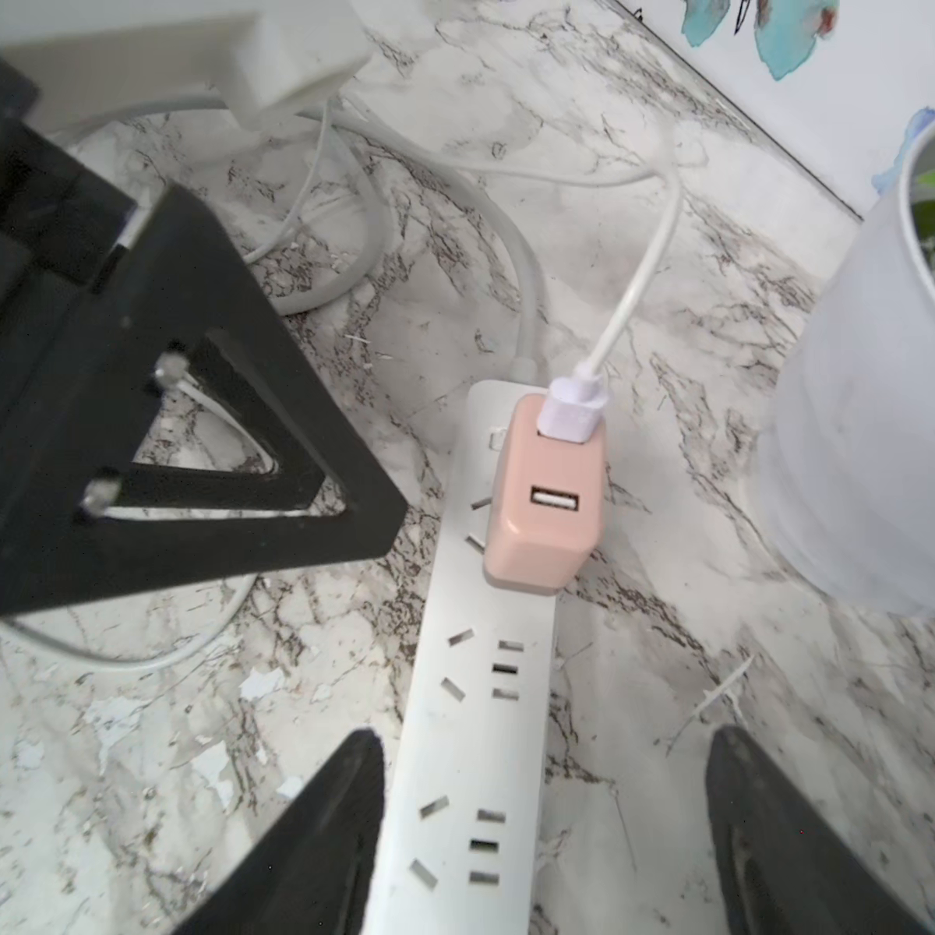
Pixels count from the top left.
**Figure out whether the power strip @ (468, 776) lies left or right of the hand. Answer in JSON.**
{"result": "left"}

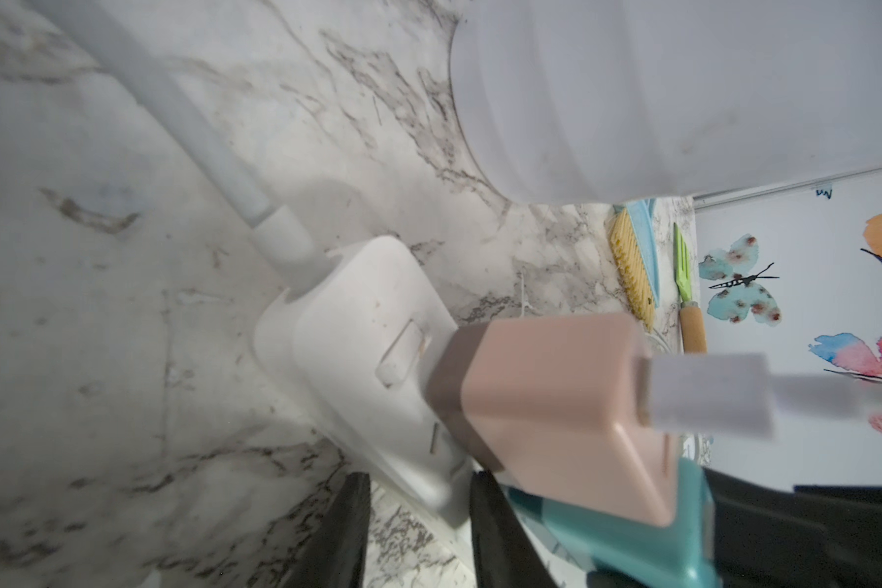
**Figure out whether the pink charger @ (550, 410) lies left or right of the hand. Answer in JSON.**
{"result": "right"}

